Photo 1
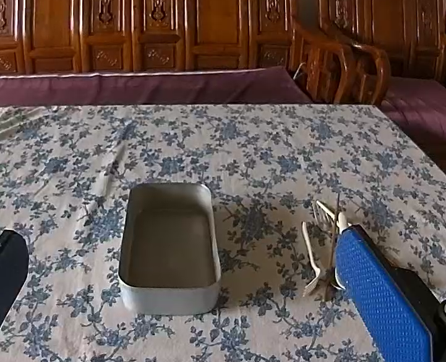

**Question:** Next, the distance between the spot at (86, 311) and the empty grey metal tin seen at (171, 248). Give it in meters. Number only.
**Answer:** 0.156

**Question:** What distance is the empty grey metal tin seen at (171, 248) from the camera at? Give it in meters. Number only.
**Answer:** 0.540

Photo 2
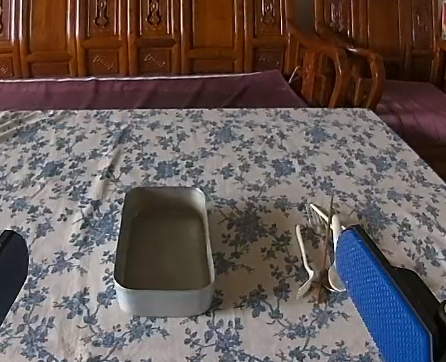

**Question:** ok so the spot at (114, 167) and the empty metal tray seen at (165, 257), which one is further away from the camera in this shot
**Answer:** spot at (114, 167)

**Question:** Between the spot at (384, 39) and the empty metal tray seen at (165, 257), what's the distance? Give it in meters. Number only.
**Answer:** 1.535

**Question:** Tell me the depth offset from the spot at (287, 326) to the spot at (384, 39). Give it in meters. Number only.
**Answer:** 1.126

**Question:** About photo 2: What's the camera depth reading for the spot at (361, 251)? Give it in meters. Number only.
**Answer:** 0.107

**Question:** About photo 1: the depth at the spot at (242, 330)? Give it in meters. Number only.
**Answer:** 0.434

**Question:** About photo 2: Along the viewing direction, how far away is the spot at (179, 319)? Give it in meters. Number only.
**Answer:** 0.449

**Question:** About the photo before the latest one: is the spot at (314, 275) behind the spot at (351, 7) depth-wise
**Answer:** no

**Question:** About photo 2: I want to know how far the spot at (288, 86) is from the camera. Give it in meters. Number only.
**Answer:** 1.438

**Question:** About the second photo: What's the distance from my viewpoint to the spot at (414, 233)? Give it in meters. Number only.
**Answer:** 0.598

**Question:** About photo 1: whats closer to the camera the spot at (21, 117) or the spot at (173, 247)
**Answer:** spot at (173, 247)

